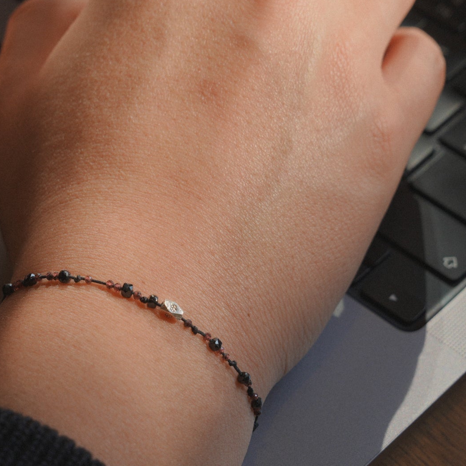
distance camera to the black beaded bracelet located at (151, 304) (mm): 230
